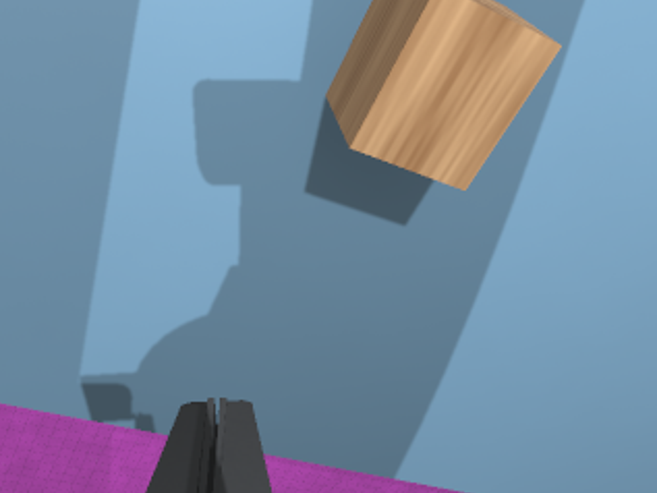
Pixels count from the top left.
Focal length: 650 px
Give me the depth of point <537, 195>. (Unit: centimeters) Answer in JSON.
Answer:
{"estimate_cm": 25.2}
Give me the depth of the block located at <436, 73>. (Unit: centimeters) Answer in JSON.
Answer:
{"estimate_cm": 17.4}
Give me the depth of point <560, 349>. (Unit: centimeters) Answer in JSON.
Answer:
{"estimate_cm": 30.7}
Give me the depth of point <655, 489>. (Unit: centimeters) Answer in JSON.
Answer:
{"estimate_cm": 39.8}
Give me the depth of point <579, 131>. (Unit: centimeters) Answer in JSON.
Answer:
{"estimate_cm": 23.8}
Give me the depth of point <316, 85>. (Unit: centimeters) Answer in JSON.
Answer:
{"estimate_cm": 21.0}
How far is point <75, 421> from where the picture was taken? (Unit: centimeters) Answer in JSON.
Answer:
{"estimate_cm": 129.4}
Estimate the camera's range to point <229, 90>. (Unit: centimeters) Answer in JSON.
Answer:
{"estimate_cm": 20.5}
